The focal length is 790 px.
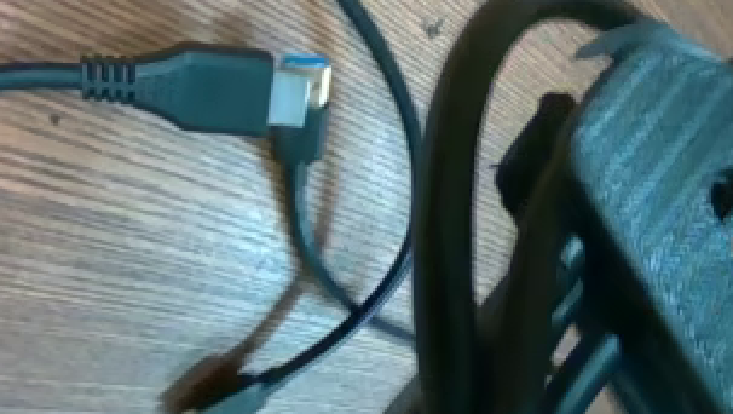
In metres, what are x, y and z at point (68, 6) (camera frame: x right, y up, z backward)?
(-0.066, 0.045, -0.195)

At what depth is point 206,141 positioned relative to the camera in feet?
0.736

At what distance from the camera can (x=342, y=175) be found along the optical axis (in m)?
0.256

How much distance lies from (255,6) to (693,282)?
0.570ft

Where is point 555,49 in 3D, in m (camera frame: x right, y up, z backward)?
(0.073, 0.060, -0.301)

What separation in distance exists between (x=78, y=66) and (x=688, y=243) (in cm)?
16.2

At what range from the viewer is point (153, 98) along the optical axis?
20.8cm

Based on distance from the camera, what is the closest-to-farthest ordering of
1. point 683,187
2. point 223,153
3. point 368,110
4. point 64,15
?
point 683,187, point 64,15, point 223,153, point 368,110

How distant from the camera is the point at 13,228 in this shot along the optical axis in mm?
200

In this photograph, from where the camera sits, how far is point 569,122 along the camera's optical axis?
0.076 metres

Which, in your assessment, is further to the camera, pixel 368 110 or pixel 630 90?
pixel 368 110

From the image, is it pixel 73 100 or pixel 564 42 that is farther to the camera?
pixel 564 42

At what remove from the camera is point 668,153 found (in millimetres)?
72

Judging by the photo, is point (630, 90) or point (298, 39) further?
point (298, 39)

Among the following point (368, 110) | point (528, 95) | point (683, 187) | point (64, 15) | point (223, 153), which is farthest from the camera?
point (528, 95)

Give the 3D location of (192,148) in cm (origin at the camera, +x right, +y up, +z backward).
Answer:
(-4.5, 1.5, -22.3)

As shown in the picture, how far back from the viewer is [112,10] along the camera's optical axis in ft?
0.657

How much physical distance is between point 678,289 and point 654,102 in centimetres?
1.8

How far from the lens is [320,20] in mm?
236

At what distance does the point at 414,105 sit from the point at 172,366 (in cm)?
11.1

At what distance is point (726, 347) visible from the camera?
0.225 ft

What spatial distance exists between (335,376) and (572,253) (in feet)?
0.693

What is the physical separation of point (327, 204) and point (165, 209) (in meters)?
0.053
